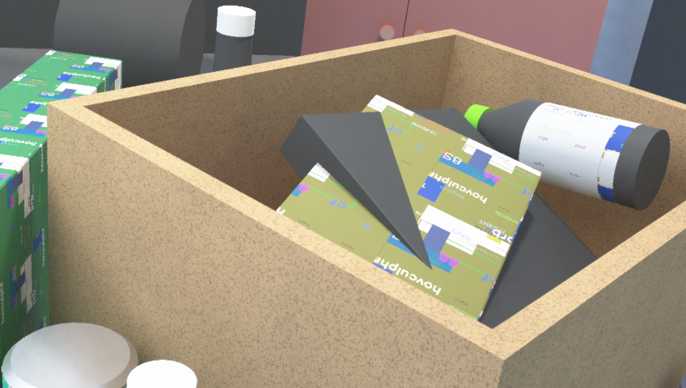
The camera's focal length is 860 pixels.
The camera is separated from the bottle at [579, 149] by 0.597 metres.
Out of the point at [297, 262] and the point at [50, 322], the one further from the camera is the point at [50, 322].
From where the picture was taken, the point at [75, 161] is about 0.475 metres away.
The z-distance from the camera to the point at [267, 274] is 0.390 metres.
